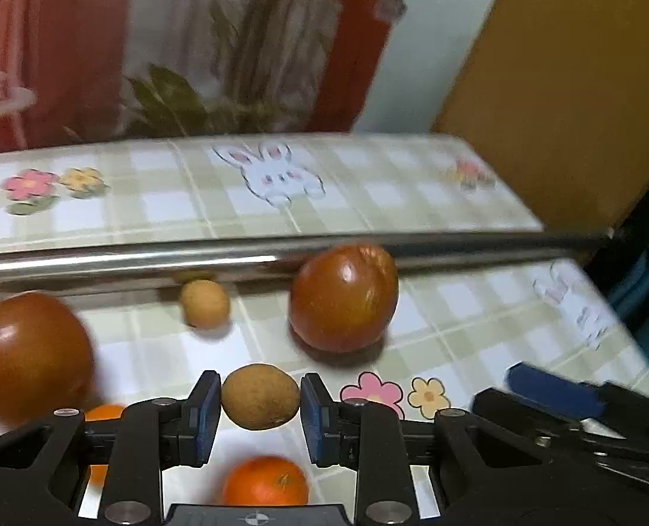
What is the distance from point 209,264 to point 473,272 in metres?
0.215

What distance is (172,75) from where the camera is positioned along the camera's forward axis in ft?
1.554

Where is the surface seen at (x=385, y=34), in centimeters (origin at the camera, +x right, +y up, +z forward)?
(9.8, 32.7, 57.8)

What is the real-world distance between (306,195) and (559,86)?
35.7cm

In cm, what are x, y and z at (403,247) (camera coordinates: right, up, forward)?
(5.5, 1.1, 30.3)

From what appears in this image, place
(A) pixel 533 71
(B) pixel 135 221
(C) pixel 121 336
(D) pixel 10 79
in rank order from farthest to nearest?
(A) pixel 533 71
(D) pixel 10 79
(B) pixel 135 221
(C) pixel 121 336

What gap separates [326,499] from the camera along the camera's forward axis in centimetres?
19.0

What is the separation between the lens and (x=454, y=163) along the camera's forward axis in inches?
19.21

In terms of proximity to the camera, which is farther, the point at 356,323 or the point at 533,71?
the point at 533,71

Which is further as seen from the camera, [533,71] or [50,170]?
[533,71]

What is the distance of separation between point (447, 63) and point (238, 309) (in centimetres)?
95.2

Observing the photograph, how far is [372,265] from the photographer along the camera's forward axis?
0.230 metres

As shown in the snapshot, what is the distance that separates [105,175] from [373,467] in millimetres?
289

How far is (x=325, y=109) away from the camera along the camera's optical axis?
0.634 metres

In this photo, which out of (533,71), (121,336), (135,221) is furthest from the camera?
(533,71)

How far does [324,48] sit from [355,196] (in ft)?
0.975

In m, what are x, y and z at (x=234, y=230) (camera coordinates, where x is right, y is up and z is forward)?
(-0.060, 0.022, 0.291)

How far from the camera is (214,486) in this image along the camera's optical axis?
0.176m

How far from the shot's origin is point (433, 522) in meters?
0.058

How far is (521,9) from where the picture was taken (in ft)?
1.404

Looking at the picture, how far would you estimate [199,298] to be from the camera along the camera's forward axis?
0.724 ft

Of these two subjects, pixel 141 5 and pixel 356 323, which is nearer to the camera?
pixel 356 323

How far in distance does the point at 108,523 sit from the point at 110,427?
40 mm
